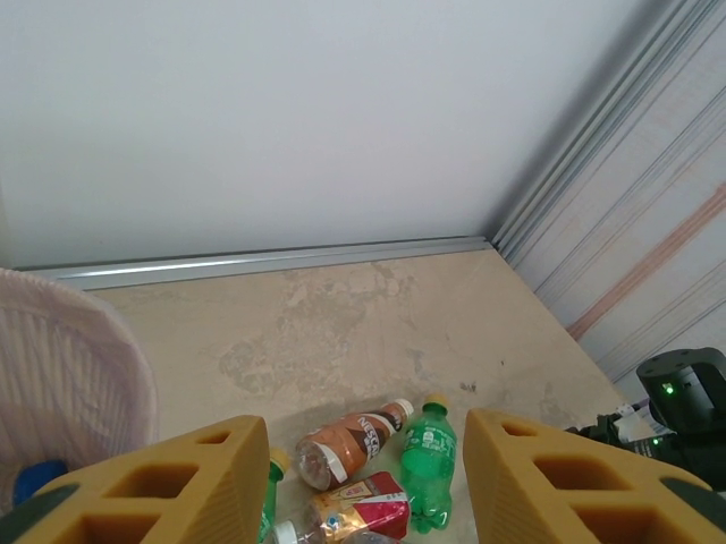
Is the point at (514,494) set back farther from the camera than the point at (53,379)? No.
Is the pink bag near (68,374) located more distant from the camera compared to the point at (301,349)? No.
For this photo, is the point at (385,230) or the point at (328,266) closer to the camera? The point at (328,266).
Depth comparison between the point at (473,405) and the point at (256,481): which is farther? The point at (473,405).
